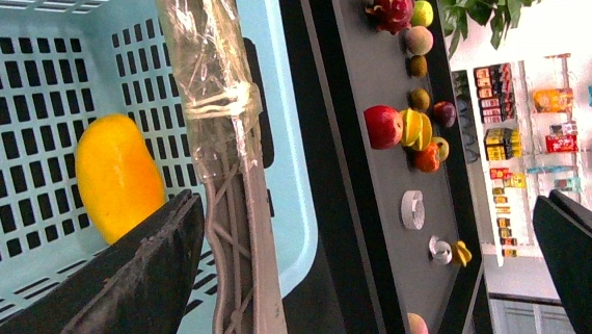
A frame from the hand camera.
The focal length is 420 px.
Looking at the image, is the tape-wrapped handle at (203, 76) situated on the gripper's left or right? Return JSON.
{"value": "left"}

